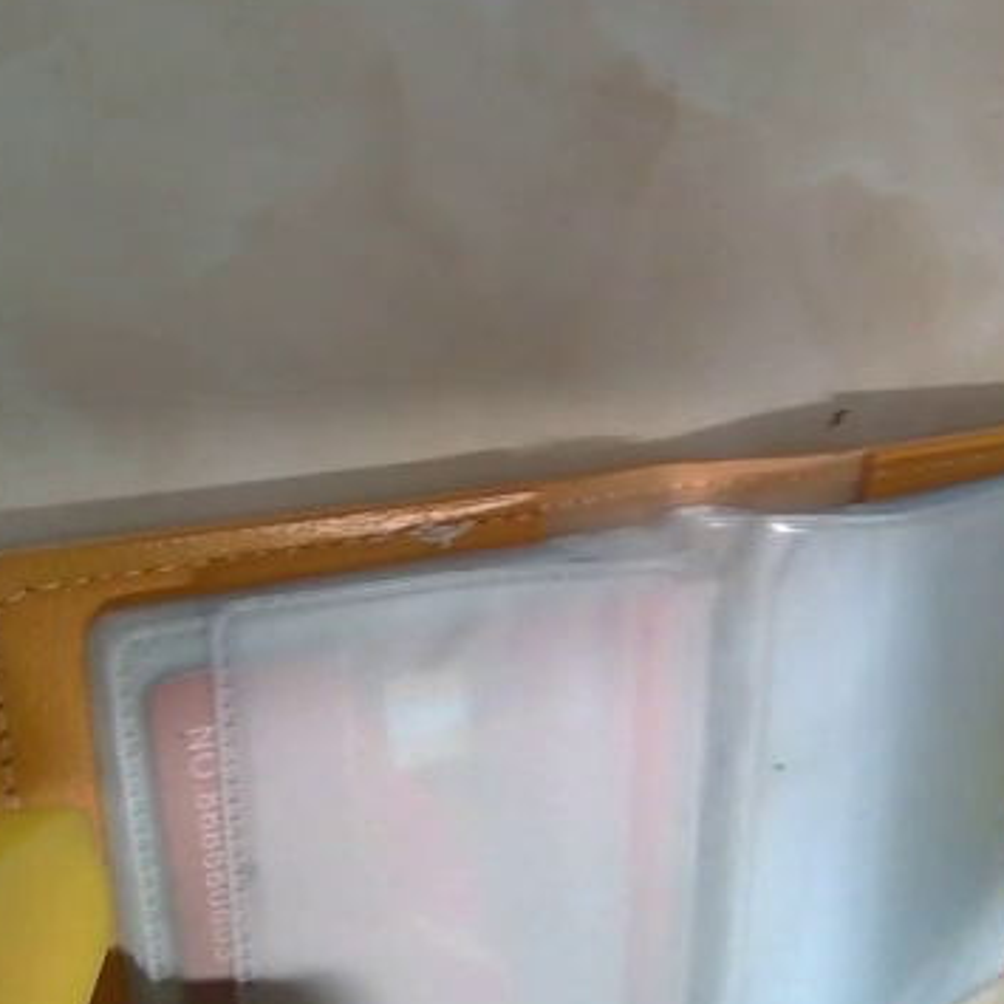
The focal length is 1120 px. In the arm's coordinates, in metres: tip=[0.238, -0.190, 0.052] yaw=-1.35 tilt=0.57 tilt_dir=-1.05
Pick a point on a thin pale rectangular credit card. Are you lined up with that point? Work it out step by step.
Thin pale rectangular credit card: pixel (453, 813)
Going straight down, the gripper lands at: (475, 713)
Gap right in the picture ≈ -0.003 m
Gap up in the picture ≈ -0.012 m
Picture right, in the arm's axes = (cos(yaw), sin(yaw)) = (cos(-1.35), sin(-1.35)) = (0.219, -0.976)
Picture up, in the arm's axes = (-sin(yaw), cos(yaw)) = (0.976, 0.219)
Move = gap right × picture right + gap up × picture up = -0.003 × (0.219, -0.976) + (-0.012) × (0.976, 0.219) = (-0.012, 0.000) m
New position = tip + move = (0.238, -0.190) + (-0.012, 0.000) = (0.226, -0.190) m
Distance to move = √((-0.012)² + 0.000²) = 0.012 m
Lined up (within 0.02 m)? 0.012 < 0.02, so yes
